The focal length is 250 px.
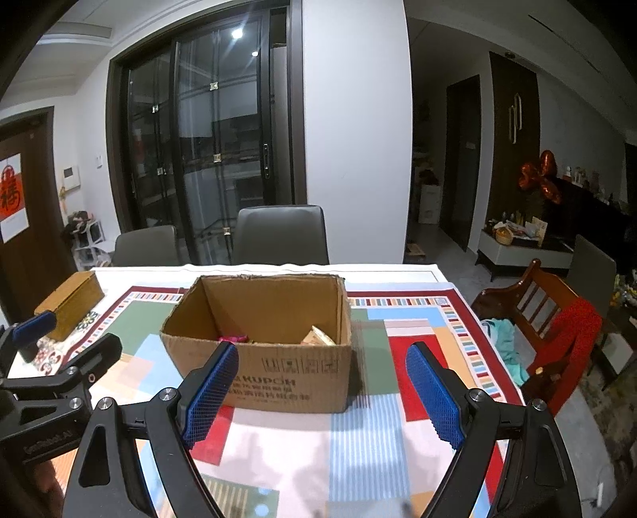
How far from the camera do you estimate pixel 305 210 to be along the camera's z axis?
939 mm

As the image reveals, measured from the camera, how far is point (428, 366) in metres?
0.091

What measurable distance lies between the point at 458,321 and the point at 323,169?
1.085m

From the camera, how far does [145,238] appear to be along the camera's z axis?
32.11 inches

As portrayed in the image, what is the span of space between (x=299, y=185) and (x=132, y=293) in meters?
1.032

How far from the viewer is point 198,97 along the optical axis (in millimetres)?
1137

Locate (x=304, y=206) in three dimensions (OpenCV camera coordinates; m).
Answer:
(-0.071, -0.271, 0.951)

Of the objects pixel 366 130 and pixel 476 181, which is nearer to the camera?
pixel 366 130

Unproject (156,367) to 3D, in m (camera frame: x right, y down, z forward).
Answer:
(-0.317, 0.178, 0.369)

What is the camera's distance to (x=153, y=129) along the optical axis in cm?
124.8

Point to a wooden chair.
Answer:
(534, 303)

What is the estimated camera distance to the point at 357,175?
1276mm

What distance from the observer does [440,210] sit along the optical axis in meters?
3.180

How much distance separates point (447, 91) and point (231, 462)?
3778 mm

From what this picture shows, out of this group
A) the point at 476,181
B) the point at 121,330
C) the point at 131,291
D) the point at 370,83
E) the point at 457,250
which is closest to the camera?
the point at 121,330

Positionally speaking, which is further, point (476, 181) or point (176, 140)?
point (476, 181)

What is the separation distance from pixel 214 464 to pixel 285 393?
0.151 meters

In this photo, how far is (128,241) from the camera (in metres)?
0.808
